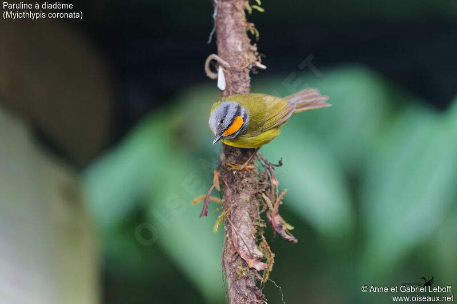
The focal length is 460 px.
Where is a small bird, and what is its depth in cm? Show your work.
Position in the image: (257, 116)
Endpoints: (211, 128), (327, 97)
Size in the image = √((327 − 211)² + (128 − 97)²) = 120 px
Actual size ≈ 10.8 cm
Depth = focal length × actual size ÷ size in the image = 460 × 10.8 ÷ 120 = 41.4 cm
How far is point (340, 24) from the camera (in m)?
0.63
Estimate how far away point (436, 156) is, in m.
0.59
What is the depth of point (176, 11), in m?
0.63
